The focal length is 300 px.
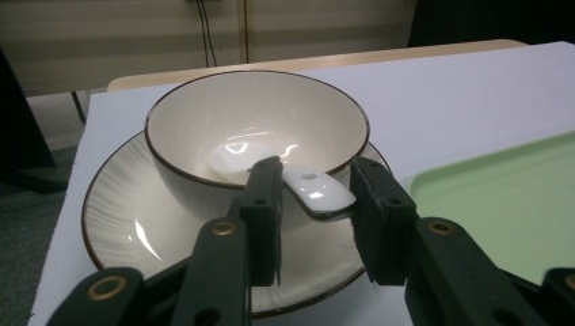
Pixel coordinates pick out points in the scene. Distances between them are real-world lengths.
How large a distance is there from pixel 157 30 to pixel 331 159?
1283 mm

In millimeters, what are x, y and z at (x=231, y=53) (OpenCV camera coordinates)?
(-266, -515, 1382)

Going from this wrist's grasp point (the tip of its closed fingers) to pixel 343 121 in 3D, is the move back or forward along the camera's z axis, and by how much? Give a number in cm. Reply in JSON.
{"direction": "forward", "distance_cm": 6.2}

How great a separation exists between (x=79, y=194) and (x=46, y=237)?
991 millimetres

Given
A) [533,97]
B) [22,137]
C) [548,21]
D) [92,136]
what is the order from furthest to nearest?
1. [548,21]
2. [22,137]
3. [533,97]
4. [92,136]

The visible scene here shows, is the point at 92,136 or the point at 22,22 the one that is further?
the point at 22,22

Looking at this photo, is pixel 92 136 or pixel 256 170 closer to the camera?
pixel 256 170

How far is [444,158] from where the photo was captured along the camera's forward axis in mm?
254

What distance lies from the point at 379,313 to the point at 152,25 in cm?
134.8

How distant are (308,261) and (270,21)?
1.424 meters

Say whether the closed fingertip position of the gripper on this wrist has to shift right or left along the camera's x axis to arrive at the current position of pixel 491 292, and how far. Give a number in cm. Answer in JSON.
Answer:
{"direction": "right", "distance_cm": 2.5}

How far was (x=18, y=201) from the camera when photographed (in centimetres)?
104.6

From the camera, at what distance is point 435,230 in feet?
0.217

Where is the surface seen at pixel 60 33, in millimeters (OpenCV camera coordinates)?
(-843, -481, 1082)

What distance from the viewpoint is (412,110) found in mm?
318

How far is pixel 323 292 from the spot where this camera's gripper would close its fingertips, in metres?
0.048

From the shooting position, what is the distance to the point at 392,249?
7.5 cm

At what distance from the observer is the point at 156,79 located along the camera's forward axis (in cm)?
41.3

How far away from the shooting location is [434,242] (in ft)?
0.203

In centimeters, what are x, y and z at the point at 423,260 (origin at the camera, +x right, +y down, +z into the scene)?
(2.9, 2.1, 6.2)

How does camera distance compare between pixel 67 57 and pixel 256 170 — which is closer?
pixel 256 170

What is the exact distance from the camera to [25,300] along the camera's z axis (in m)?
0.792

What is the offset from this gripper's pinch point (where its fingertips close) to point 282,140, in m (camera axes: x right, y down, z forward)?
(-0.013, -0.023, 0.089)

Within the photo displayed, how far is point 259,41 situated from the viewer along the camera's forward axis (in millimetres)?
1420

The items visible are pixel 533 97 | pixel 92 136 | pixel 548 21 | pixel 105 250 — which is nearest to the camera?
pixel 105 250

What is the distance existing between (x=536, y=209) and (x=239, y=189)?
0.222 meters

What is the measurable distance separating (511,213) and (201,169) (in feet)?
0.700
